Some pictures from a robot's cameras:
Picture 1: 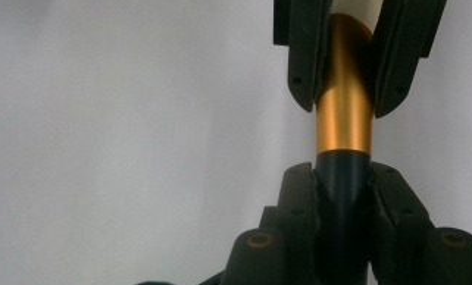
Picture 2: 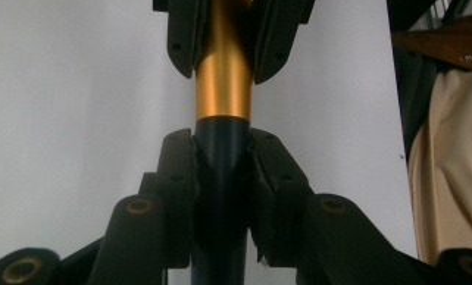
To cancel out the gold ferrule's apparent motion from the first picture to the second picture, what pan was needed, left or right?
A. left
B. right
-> A. left
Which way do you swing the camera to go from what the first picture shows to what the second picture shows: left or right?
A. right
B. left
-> A. right
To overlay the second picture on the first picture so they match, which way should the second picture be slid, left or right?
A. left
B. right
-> B. right
